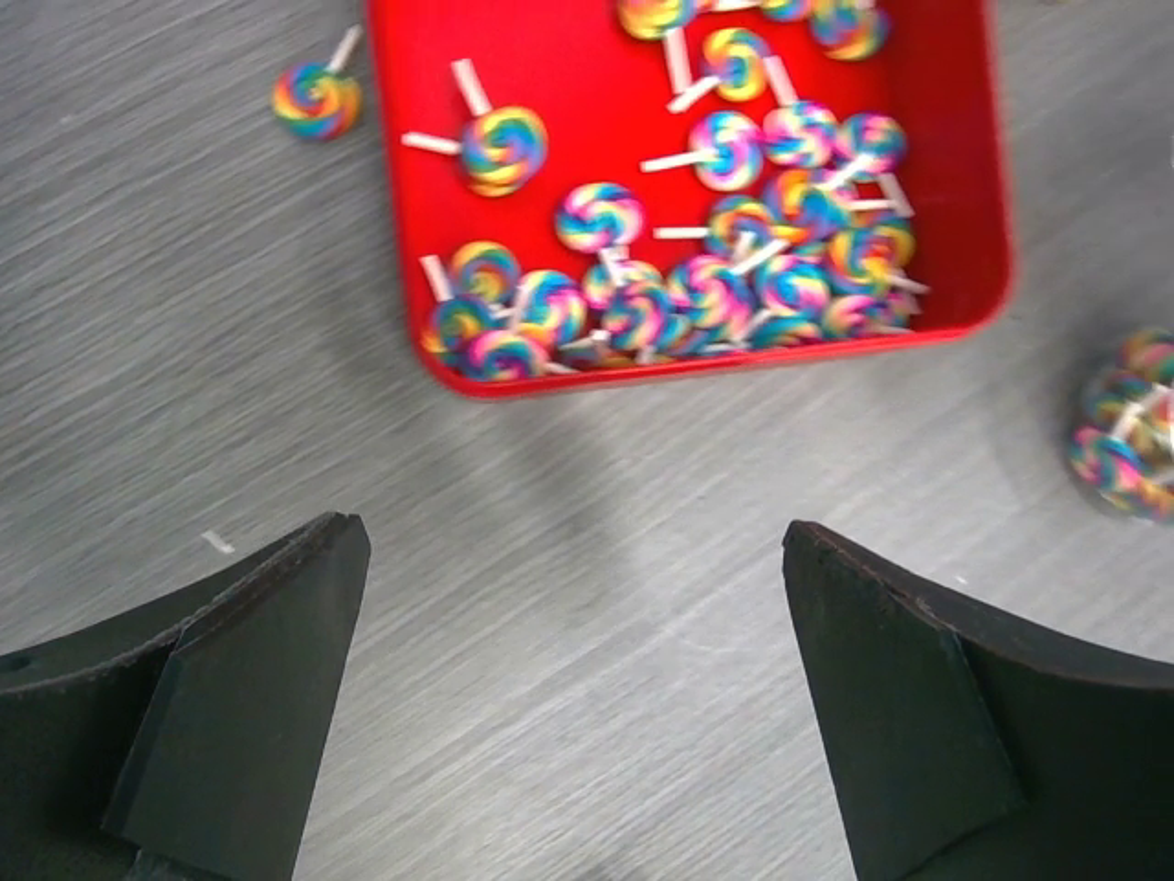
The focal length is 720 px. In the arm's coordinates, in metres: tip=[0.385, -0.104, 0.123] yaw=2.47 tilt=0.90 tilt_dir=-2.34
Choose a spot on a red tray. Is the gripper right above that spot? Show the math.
Red tray: at (560, 59)
Going straight down, the gripper lands at: (537, 499)
Gap right in the image: about 0.006 m
Gap up in the image: about 0.156 m
Image right, in the arm's axes = (cos(yaw), sin(yaw)) = (cos(2.47), sin(2.47)) = (-0.783, 0.622)
Image up, in the arm's axes = (-sin(yaw), cos(yaw)) = (-0.622, -0.783)
Move = gap right * image right + gap up * image up = 0.006 * (-0.783, 0.622) + 0.156 * (-0.622, -0.783) = (-0.102, -0.118) m
Target = tip + move = (0.385, -0.104) + (-0.102, -0.118) = (0.283, -0.222) m
Length of the move = sqrt((-0.102)^2 + (-0.118)^2) = 0.156 m
Lined up (within 0.02 m)? 0.156 >= 0.02, so no
